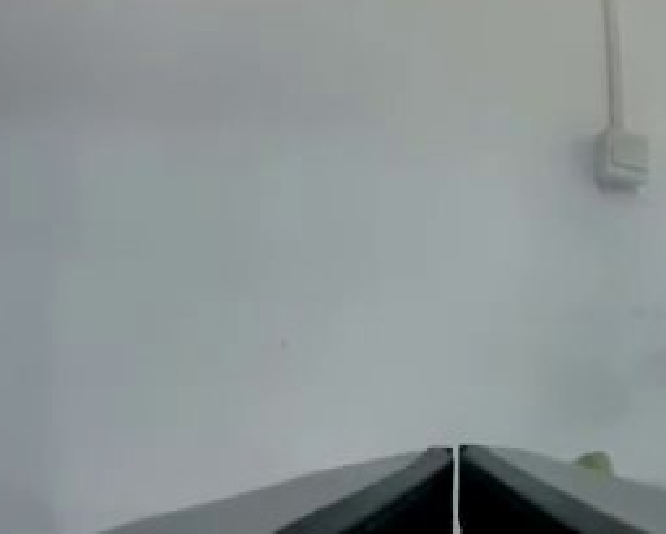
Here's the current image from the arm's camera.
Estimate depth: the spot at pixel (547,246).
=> 55.9 cm
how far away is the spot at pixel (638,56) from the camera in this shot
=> 56.1 cm
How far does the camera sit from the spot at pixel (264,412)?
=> 59.8 cm
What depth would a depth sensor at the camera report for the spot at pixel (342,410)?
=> 58.1 cm
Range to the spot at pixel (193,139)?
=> 66.2 cm
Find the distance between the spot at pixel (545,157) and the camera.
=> 57.3 cm
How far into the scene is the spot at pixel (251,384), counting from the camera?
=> 60.5 cm
